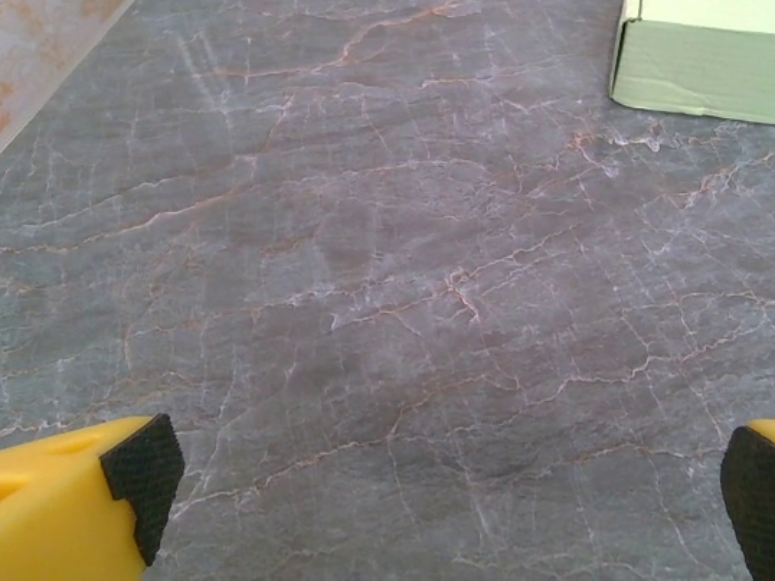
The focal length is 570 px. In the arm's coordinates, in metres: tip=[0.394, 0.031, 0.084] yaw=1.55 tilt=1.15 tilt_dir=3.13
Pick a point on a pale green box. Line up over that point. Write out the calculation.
Pale green box: pixel (758, 22)
Where the gripper would land: (461, 545)
Gap right in the image ≈ 0.118 m
Gap up in the image ≈ 0.173 m
Image right, in the arm's axes = (cos(yaw), sin(yaw)) = (cos(1.55), sin(1.55)) = (0.021, 1.000)
Image up, in the arm's axes = (-sin(yaw), cos(yaw)) = (-1.000, 0.021)
Move = gap right * image right + gap up * image up = 0.118 * (0.021, 1.000) + 0.173 * (-1.000, 0.021) = (-0.171, 0.122) m
New position = tip + move = (0.394, 0.031) + (-0.171, 0.122) = (0.223, 0.153) m
Length of the move = sqrt((-0.171)^2 + 0.122^2) = 0.210 m
Lined up before the move (within 0.02 m)? 0.210 >= 0.02, so no
